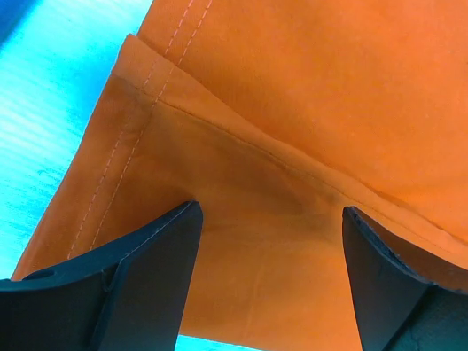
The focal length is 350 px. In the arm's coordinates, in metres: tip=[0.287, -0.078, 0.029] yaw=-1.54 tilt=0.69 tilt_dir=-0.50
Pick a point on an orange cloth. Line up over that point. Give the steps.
Orange cloth: pixel (284, 91)
Going straight down, the gripper lands at: (260, 202)
Gap right in the picture ≈ 0.013 m
Gap up in the picture ≈ 0.050 m
Picture right, in the arm's axes = (cos(yaw), sin(yaw)) = (cos(-1.54), sin(-1.54)) = (0.031, -1.000)
Picture up, in the arm's axes = (-sin(yaw), cos(yaw)) = (1.000, 0.031)
Move = gap right × picture right + gap up × picture up = 0.013 × (0.031, -1.000) + 0.050 × (1.000, 0.031) = (0.050, -0.011) m
Goal = tip + move = (0.287, -0.078) + (0.050, -0.011) = (0.337, -0.089) m
Distance to move = √(0.050² + (-0.011)²) = 0.051 m
Lined up already (within 0.02 m)? 0.051 ≥ 0.02, so no
